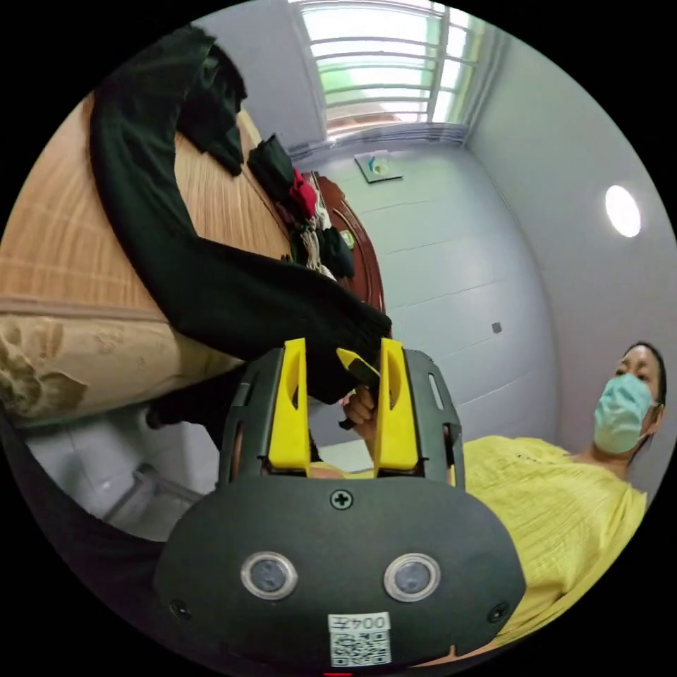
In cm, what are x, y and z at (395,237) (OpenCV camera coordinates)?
(67.0, -132.4, 217.9)

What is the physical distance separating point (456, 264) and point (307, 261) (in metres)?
1.912

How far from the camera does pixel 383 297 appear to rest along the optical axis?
7.016 feet

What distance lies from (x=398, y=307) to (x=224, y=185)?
2033mm

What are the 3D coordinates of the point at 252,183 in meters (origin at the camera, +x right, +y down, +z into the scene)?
(-0.443, -0.808, 0.731)

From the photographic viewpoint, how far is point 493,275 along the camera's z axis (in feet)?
6.887

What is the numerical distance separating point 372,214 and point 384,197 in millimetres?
340

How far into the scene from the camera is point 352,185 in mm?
2215

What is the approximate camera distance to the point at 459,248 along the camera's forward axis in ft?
6.962

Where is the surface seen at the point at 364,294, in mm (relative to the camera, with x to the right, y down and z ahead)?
(264, -552, 2114)

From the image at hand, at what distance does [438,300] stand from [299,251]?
168.3 cm

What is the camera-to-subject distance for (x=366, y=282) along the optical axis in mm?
2116

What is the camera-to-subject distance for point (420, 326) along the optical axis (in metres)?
2.192

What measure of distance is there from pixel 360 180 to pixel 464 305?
2.213 metres

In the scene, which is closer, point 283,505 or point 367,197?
point 283,505

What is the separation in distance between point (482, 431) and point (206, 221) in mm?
3241

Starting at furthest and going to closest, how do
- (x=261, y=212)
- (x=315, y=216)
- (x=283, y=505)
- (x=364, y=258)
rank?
(x=364, y=258) > (x=315, y=216) > (x=261, y=212) > (x=283, y=505)

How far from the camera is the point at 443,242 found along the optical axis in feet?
7.001

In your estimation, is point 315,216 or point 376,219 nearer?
point 315,216

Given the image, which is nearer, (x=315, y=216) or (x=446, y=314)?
(x=315, y=216)

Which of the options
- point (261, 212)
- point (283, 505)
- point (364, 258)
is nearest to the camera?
point (283, 505)

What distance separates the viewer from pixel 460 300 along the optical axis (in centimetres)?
214.3

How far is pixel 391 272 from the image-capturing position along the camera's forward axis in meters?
2.196
